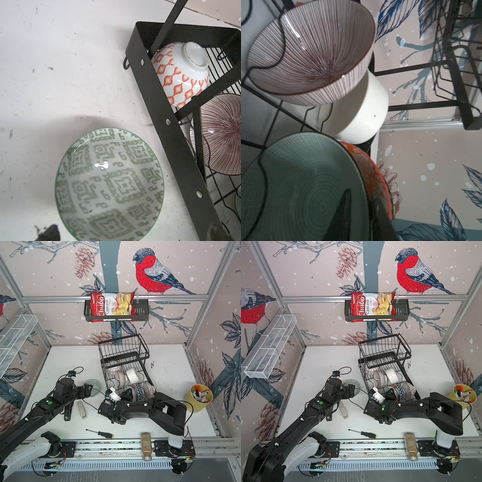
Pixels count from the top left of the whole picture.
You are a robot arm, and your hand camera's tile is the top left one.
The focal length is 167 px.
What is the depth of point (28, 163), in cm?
20.4
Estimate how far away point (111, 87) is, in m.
0.283
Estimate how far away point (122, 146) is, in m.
0.218
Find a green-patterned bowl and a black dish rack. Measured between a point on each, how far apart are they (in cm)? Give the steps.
Green-patterned bowl: pixel (110, 189), depth ≈ 22.0 cm
Black dish rack: pixel (179, 135), depth ≈ 21.0 cm
Difference in the image plane ≈ 11.1 cm
Depth difference = 22.0 - 21.0 = 1.0 cm
Distance = √(difference in the image plane² + depth difference²) = √(11.1² + 1.0²) = 11.1 cm
